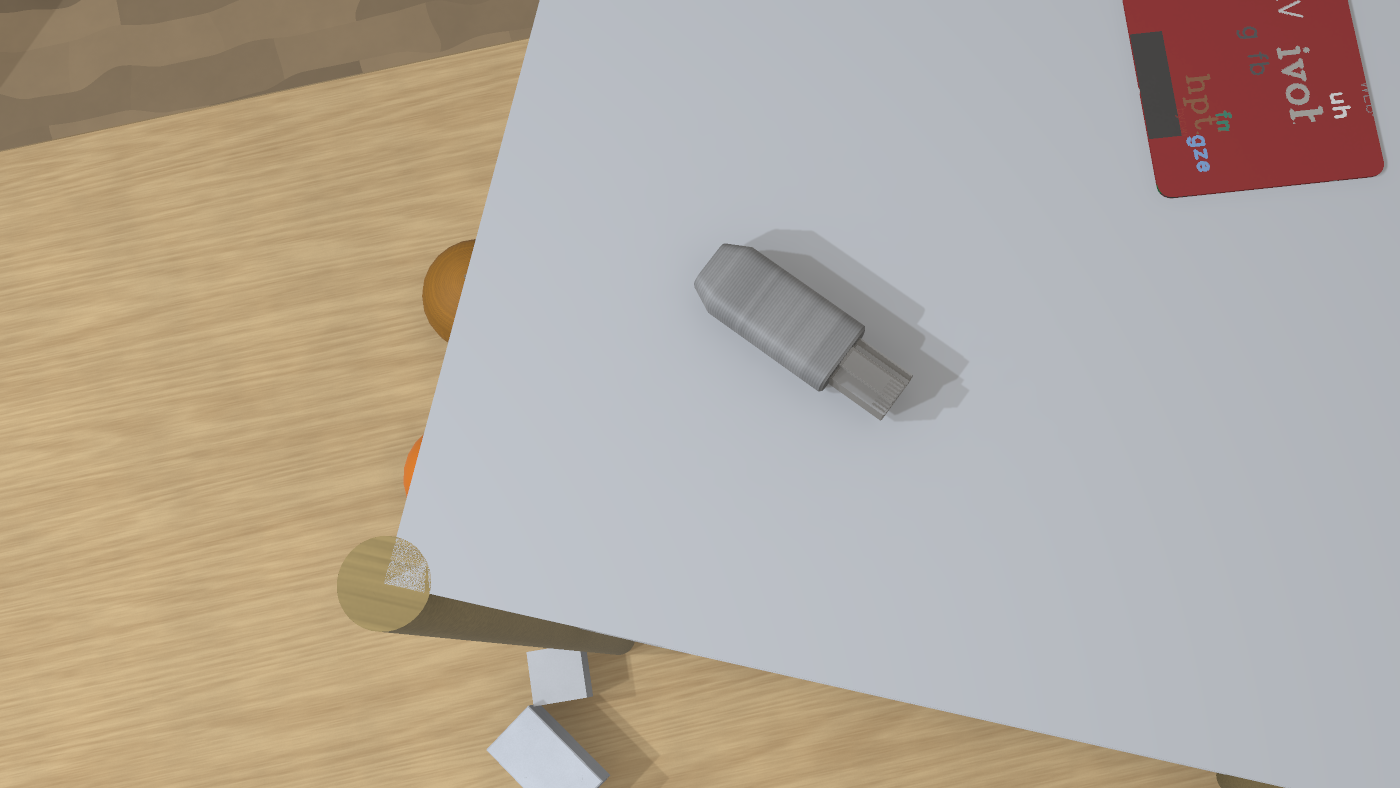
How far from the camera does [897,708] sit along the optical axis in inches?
32.72

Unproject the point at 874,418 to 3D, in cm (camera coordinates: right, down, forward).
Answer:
(4.1, 0.6, 30.1)

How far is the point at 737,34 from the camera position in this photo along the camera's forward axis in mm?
322

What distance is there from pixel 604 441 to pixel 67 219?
30.03 inches

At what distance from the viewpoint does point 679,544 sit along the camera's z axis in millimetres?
297

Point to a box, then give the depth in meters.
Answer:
(545, 754), 0.788 meters

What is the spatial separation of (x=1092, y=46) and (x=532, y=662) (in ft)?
1.94

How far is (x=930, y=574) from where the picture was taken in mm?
293

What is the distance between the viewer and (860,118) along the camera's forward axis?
0.32 m

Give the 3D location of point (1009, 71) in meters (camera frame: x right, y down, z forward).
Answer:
(0.076, -0.079, 0.318)

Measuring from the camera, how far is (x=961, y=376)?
0.30m

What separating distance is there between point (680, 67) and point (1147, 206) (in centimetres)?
11.8

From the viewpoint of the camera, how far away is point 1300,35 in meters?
0.32

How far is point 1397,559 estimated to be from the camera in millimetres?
291

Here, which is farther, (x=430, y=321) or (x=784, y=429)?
(x=430, y=321)

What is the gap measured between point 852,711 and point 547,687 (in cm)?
19.5

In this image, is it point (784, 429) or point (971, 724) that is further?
point (971, 724)

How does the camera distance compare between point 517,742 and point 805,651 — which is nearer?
point 805,651
